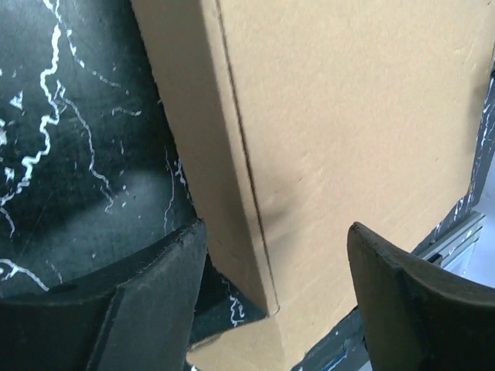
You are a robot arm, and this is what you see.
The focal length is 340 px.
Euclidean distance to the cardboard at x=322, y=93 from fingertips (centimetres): 6.4
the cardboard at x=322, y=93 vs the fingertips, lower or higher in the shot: higher
